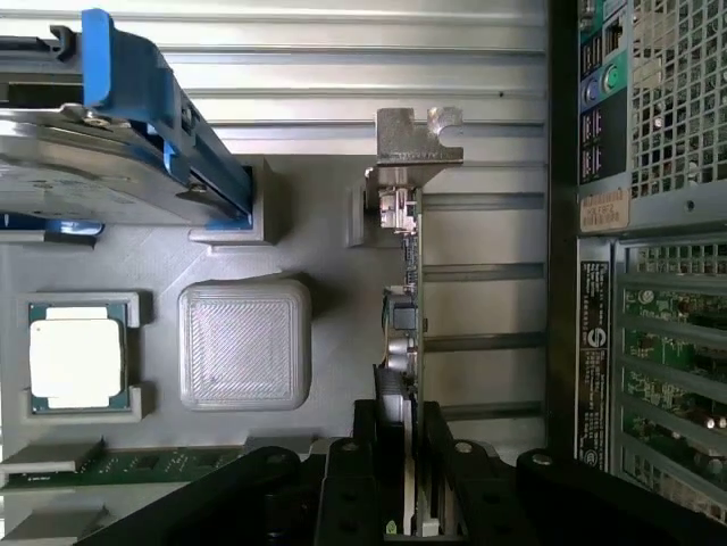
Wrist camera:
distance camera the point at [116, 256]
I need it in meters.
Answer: Approx. 0.230 m.
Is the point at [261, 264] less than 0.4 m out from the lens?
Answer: Yes.
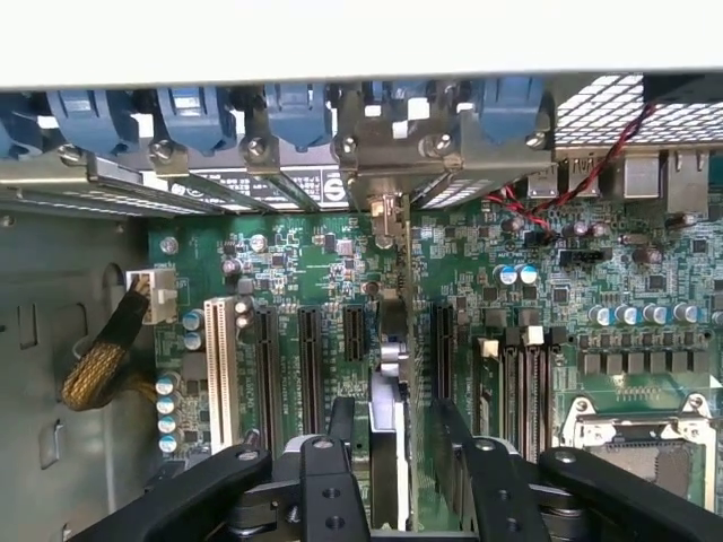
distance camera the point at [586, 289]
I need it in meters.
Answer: Approx. 0.209 m.
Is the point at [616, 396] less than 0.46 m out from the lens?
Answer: Yes.
